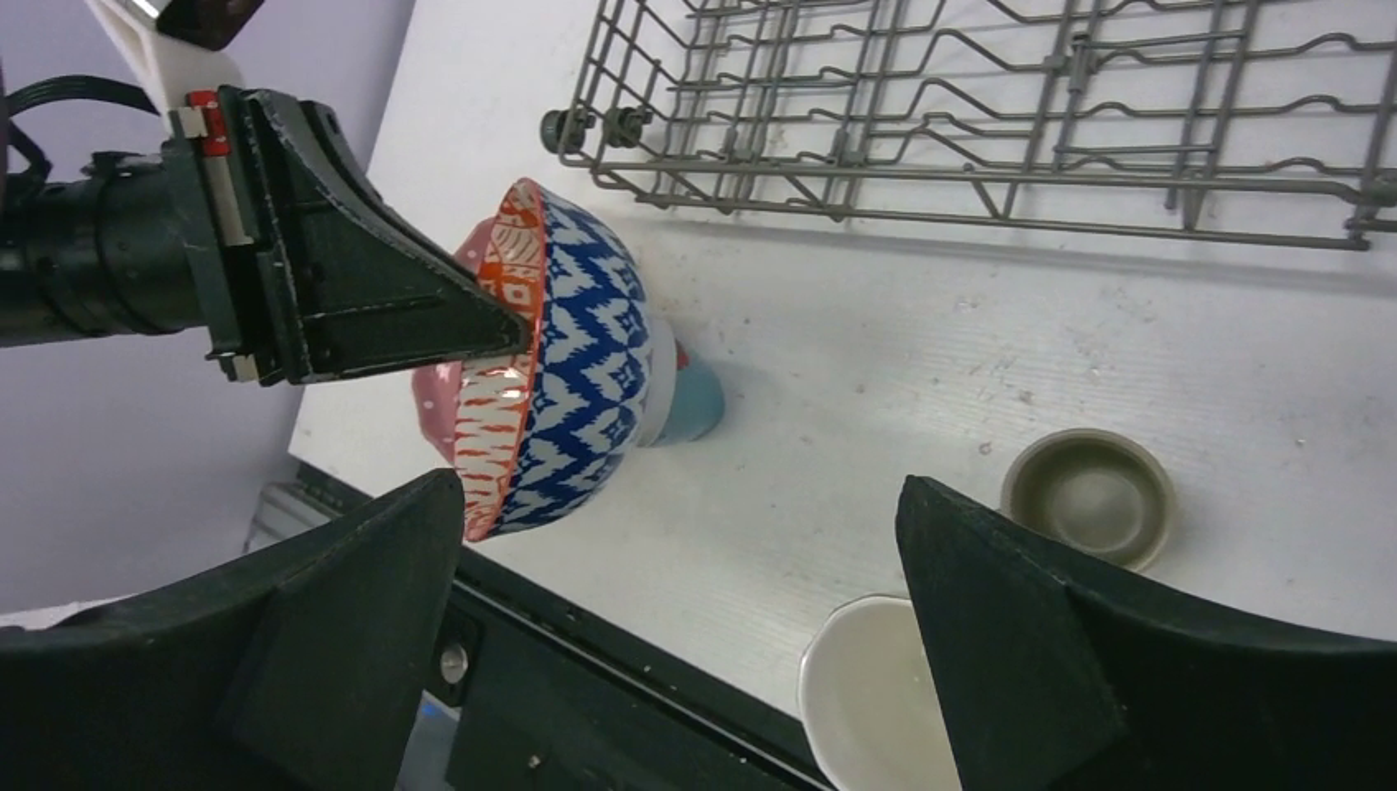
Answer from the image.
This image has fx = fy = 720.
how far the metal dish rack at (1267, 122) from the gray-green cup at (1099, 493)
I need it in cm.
19.2

